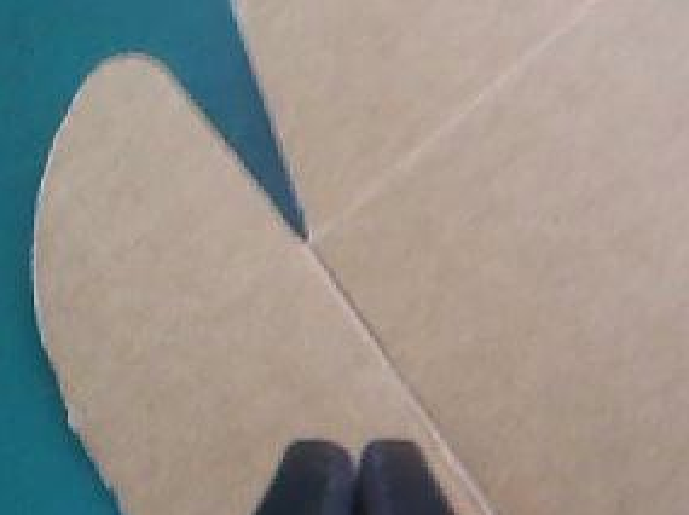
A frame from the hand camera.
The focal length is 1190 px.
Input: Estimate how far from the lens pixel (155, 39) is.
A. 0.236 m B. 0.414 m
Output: B
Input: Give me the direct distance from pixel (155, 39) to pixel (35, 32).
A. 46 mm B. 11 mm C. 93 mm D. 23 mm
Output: A
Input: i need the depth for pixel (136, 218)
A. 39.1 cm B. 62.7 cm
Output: A
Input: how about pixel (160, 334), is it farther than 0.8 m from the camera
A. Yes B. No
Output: B
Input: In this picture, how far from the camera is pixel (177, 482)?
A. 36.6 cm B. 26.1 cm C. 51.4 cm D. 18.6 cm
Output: A
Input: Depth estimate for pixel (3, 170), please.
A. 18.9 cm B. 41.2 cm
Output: B
